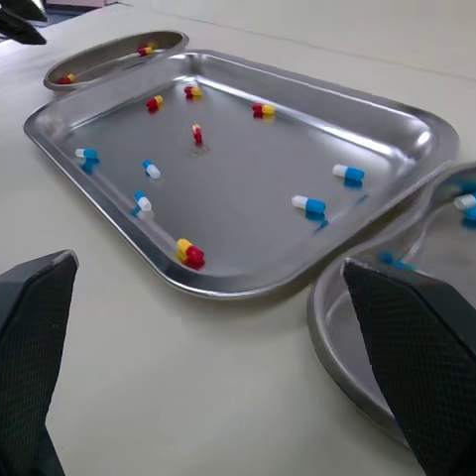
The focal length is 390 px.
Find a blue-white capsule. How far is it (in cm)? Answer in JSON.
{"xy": [312, 205], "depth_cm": 23.0}
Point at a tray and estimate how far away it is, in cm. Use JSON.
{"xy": [246, 245], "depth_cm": 22.8}
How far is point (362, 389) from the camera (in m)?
0.138
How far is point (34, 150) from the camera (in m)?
0.365
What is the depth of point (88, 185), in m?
0.257
